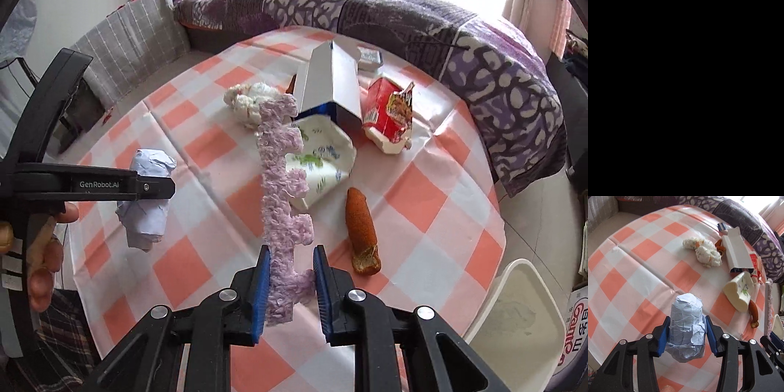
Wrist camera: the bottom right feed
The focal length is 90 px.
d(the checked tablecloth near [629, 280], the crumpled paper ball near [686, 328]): 14.7cm
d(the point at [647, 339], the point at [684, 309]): 4.4cm
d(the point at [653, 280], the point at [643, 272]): 3.0cm
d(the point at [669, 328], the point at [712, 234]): 28.7cm
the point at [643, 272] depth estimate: 16.9cm
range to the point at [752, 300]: 20.2cm
